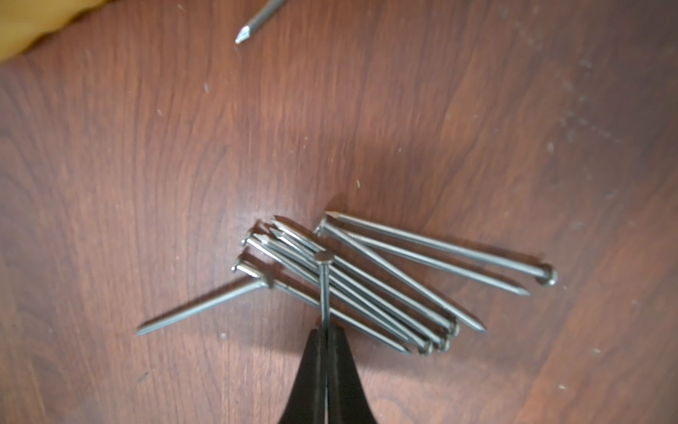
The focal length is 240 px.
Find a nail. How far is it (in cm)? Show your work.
Pixel: (337, 233)
Endpoints: (319, 224), (477, 331)
Span in pixels = √((477 - 319)² + (331 - 224)²) = 191 px
Physical span ≈ 7.1 cm
Distance = focal length × physical span / span in pixels = 240 × 7.1 / 191 = 8.9 cm
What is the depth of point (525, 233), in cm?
7.9
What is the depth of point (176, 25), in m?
0.07
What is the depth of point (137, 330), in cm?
10.5
